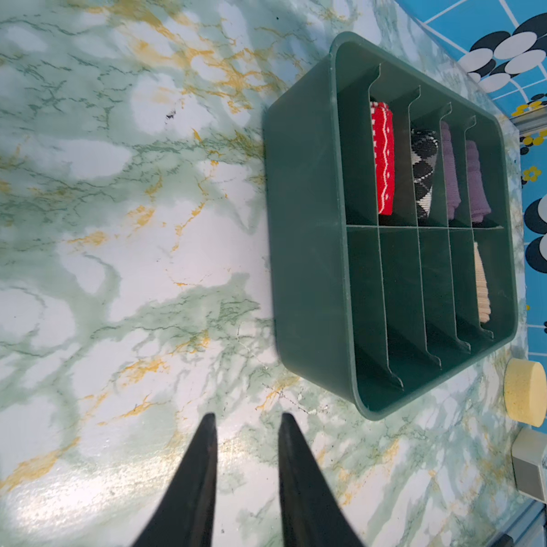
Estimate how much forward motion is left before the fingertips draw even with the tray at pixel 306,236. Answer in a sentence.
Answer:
The tray at pixel 306,236 lies ahead of the gripper tips, along the gripper axis, by 134 mm.
